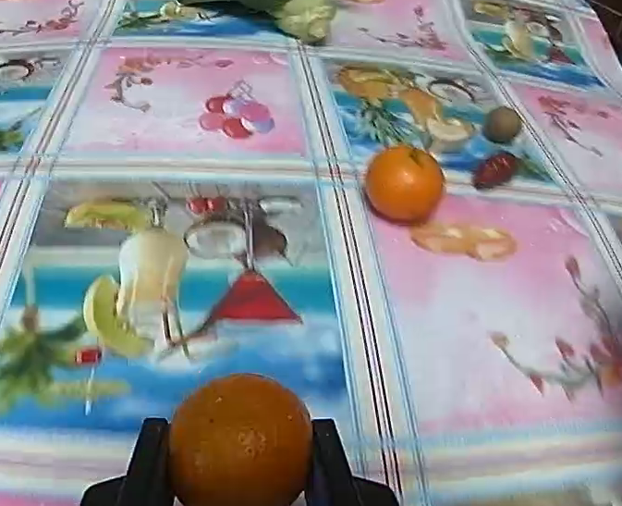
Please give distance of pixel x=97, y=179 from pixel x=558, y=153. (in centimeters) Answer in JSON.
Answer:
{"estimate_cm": 27.3}
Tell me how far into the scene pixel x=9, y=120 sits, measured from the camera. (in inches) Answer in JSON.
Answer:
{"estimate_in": 10.9}
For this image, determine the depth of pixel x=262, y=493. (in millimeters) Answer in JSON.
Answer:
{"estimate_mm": 100}
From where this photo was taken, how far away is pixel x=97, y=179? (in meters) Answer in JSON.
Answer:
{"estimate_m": 0.247}
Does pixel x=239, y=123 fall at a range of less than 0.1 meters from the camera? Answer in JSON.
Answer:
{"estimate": false}
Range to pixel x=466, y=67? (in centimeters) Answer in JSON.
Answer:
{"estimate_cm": 40.6}
